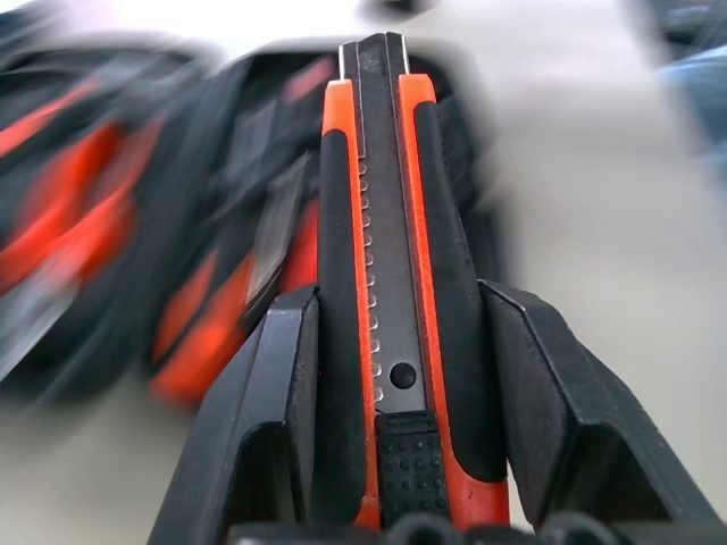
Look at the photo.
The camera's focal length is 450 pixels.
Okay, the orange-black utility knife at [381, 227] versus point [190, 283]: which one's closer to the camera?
orange-black utility knife at [381, 227]
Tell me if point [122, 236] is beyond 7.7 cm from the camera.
yes
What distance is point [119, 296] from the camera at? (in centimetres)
16.7
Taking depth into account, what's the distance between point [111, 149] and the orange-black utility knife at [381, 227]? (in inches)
7.3
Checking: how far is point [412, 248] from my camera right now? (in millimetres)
94
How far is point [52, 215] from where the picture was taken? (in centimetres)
19.3
